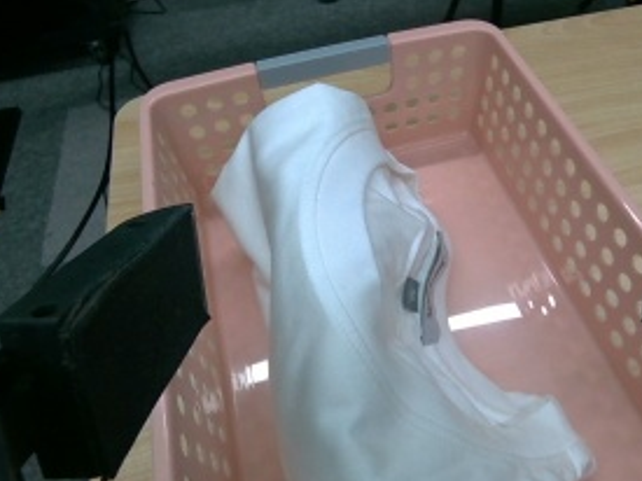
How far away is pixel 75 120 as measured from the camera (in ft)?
4.518

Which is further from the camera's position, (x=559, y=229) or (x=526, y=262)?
(x=526, y=262)

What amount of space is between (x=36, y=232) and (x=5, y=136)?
0.334 metres

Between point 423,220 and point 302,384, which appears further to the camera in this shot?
point 423,220

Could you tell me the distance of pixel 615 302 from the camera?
0.757 ft

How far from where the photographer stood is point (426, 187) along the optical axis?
330 mm

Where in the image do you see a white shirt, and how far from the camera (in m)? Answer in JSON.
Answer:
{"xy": [367, 295], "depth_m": 0.187}

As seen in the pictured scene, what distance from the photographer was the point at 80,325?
2.63 inches

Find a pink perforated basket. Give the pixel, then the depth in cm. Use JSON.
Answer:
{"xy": [594, 234], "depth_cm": 23.6}

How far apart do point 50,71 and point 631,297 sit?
5.414 feet

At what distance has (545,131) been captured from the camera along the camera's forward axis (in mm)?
254

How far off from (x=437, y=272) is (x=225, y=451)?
0.429 ft

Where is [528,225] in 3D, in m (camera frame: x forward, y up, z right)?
(0.296, 0.009, 0.127)

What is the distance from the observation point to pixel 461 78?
0.315 meters

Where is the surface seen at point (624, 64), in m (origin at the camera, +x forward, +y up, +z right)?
(0.377, 0.143, 0.245)

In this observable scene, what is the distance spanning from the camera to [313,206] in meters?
0.207

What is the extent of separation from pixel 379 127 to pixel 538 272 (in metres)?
0.138

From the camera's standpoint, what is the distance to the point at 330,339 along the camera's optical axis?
17.8 cm

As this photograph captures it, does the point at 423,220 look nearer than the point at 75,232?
Yes
